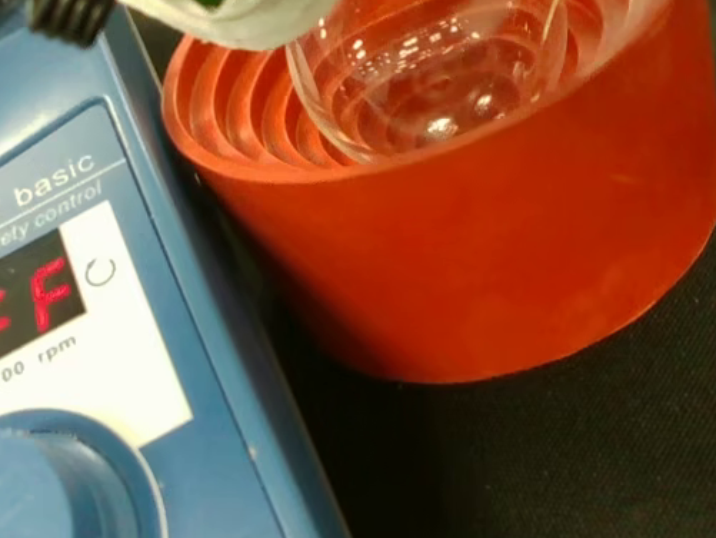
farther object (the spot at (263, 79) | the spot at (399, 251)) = spot at (263, 79)
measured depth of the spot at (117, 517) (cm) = 10.6
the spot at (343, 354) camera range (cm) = 15.9
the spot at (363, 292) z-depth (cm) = 13.9
